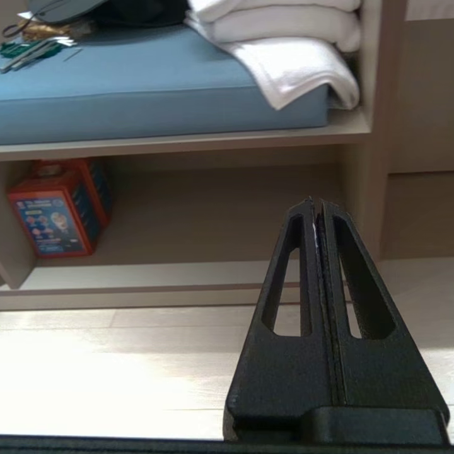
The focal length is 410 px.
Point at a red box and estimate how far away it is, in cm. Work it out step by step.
Pixel: (53, 205)
Opposite edges: (36, 171), (78, 255)
Apparent span = sqrt((78 - 36)^2 + (255 - 171)^2) = 94 px
Physical span ≈ 21.8 cm
Distance = focal length * physical span / apparent span = 410 * 21.8 / 94 = 95.1 cm
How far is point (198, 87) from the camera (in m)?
0.667
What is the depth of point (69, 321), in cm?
94.2
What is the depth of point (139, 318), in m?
0.940
